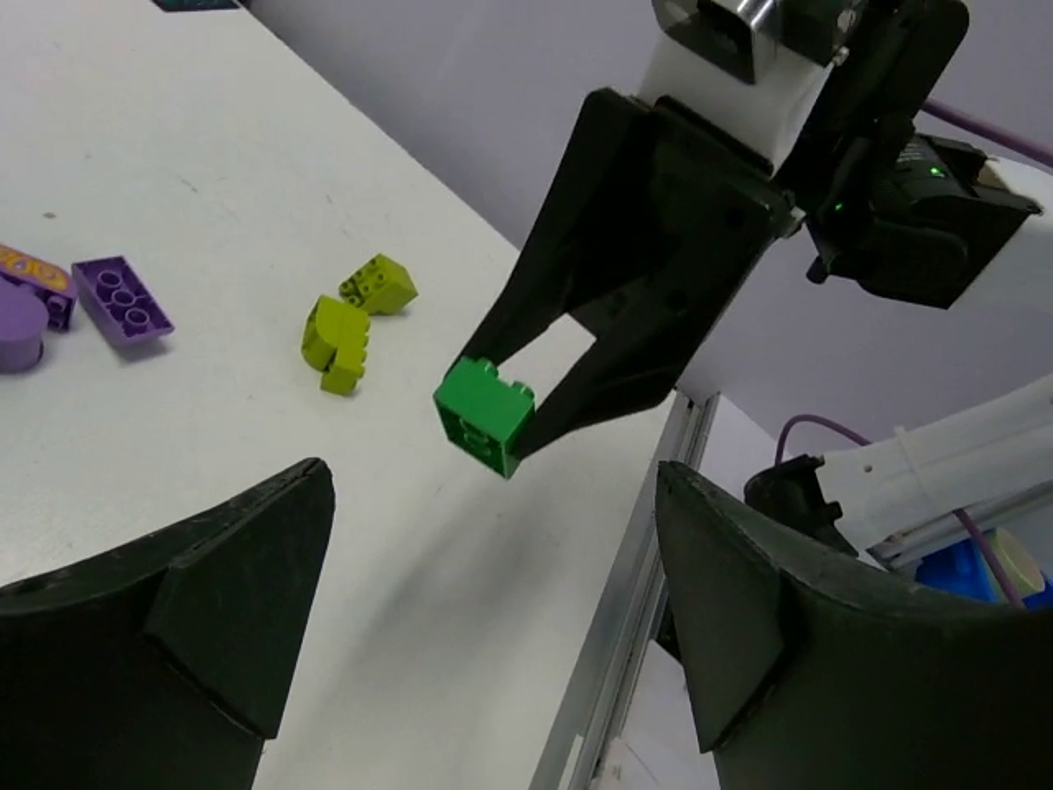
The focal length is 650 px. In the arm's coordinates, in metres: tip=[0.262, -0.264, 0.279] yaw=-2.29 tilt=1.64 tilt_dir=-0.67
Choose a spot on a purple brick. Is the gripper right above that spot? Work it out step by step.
Purple brick: pixel (119, 303)
Where the gripper would land: (206, 756)
Error right in the picture ≈ -0.137 m
Error up in the picture ≈ 0.227 m
Picture right, in the arm's axes = (cos(yaw), sin(yaw)) = (cos(-2.29), sin(-2.29)) = (-0.659, -0.752)
Picture up, in the arm's axes = (-sin(yaw), cos(yaw)) = (0.752, -0.659)
Move = error right * picture right + error up * picture up = -0.137 * (-0.659, -0.752) + 0.227 * (0.752, -0.659) = (0.261, -0.047) m
Target = tip + move = (0.262, -0.264) + (0.261, -0.047) = (0.523, -0.311) m
Distance to move = sqrt(0.261^2 + (-0.047)^2) = 0.265 m
Lined up (within 0.02 m)? 0.265 >= 0.02, so no
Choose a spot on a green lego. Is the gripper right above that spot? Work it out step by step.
Green lego: pixel (484, 412)
Where the gripper would land: (206, 756)
Error right in the picture ≈ 0.021 m
Error up in the picture ≈ 0.065 m
Picture right, in the arm's axes = (cos(yaw), sin(yaw)) = (cos(-2.29), sin(-2.29)) = (-0.659, -0.752)
Picture up, in the arm's axes = (-sin(yaw), cos(yaw)) = (0.752, -0.659)
Move = error right * picture right + error up * picture up = 0.021 * (-0.659, -0.752) + 0.065 * (0.752, -0.659) = (0.035, -0.059) m
Target = tip + move = (0.262, -0.264) + (0.035, -0.059) = (0.297, -0.323) m
Distance to move = sqrt(0.035^2 + (-0.059)^2) = 0.069 m
Lined up (within 0.02 m)? 0.069 >= 0.02, so no
